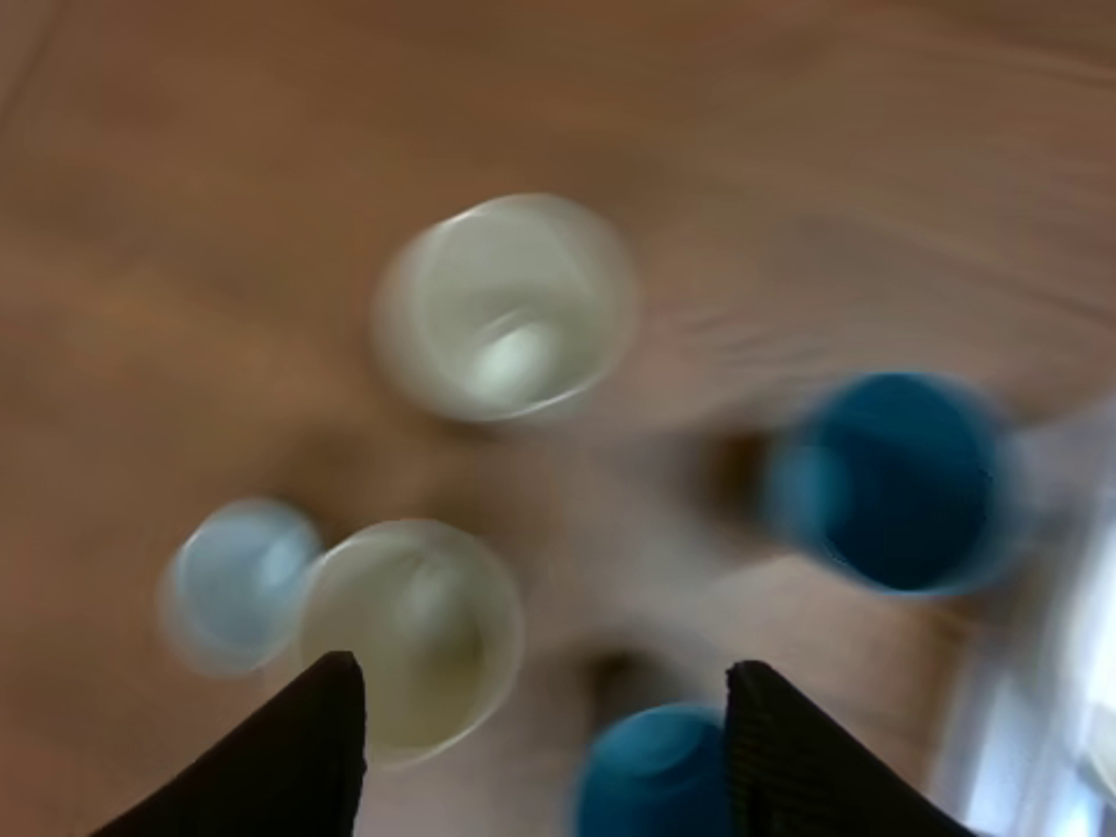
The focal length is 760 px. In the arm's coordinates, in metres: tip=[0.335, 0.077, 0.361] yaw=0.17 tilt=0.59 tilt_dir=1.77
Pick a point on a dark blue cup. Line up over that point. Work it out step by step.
Dark blue cup: pixel (886, 491)
Where the gripper would land: (558, 559)
Error right in the picture ≈ 0.143 m
Error up in the picture ≈ 0.036 m
Picture right, in the arm's axes = (cos(yaw), sin(yaw)) = (cos(0.17), sin(0.17)) = (0.986, 0.169)
Picture up, in the arm's axes = (-sin(yaw), cos(yaw)) = (-0.169, 0.986)
Move = error right × picture right + error up × picture up = 0.143 × (0.986, 0.169) + 0.036 × (-0.169, 0.986) = (0.135, 0.060) m
Target = tip + move = (0.335, 0.077) + (0.135, 0.060) = (0.470, 0.137) m
Distance to move = √(0.135² + 0.060²) = 0.148 m
Lined up to begin with (within 0.02 m)? 0.148 ≥ 0.02, so no
